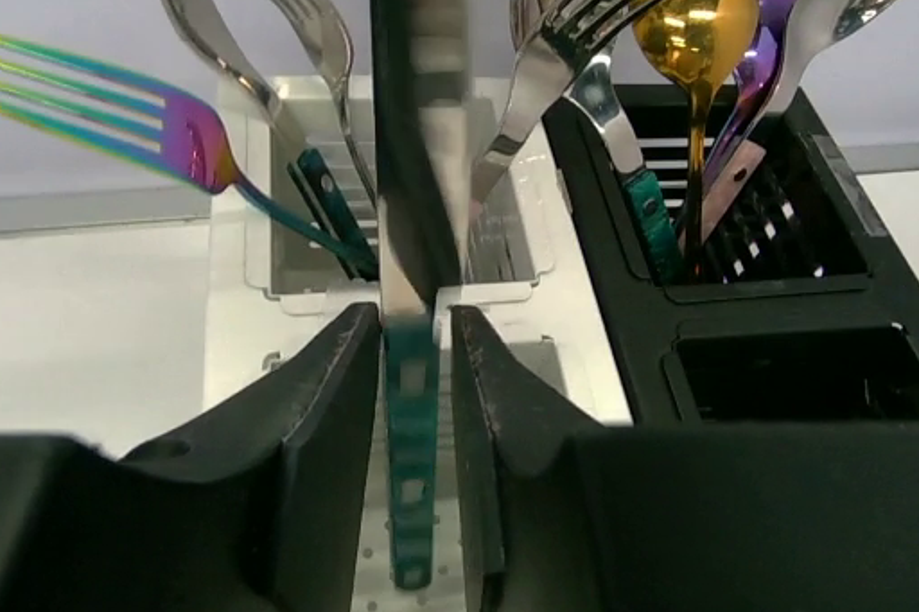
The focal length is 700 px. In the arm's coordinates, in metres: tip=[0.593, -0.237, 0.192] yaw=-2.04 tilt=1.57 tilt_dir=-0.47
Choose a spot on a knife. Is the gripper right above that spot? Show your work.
Knife: pixel (420, 83)
Where the gripper would land: (414, 318)
Gap right in the picture ≈ -0.006 m
Gap up in the picture ≈ 0.009 m
Picture right, in the arm's axes = (cos(yaw), sin(yaw)) = (cos(-2.04), sin(-2.04)) = (-0.452, -0.892)
Picture up, in the arm's axes = (-sin(yaw), cos(yaw)) = (0.892, -0.452)
Move = gap right × picture right + gap up × picture up = -0.006 × (-0.452, -0.892) + 0.009 × (0.892, -0.452) = (0.011, 0.001) m
Target = tip + move = (0.593, -0.237) + (0.011, 0.001) = (0.604, -0.236) m
Length of the move = √(0.011² + 0.001²) = 0.011 m
Lined up (within 0.02 m)? 0.011 < 0.02, so yes
